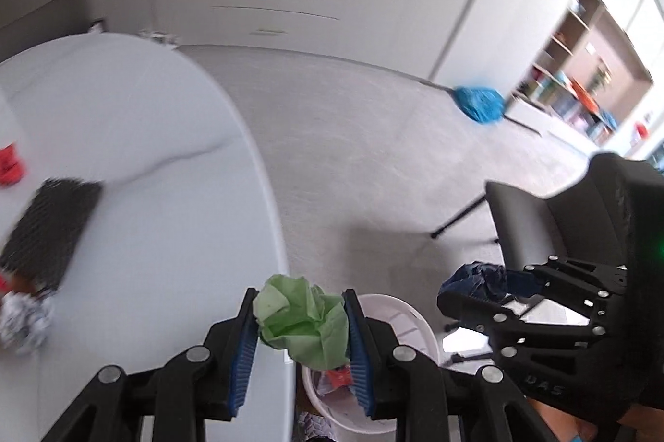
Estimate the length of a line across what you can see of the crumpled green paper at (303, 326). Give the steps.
True size ≈ 2.9 cm
Endpoints: (289, 355), (322, 289)
Size in the image = √((322 − 289)² + (355 − 289)²) = 74 px
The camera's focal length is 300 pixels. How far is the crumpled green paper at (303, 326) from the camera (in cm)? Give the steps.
Distance = focal length × true size ÷ size in the image = 300 × 2.9 ÷ 74 = 11.8 cm
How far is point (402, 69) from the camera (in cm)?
178.0
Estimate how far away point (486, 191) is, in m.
0.866
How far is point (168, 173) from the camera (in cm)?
28.9
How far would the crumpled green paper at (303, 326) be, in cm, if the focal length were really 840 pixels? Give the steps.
Distance = focal length × true size ÷ size in the image = 840 × 2.9 ÷ 74 = 32.9 cm
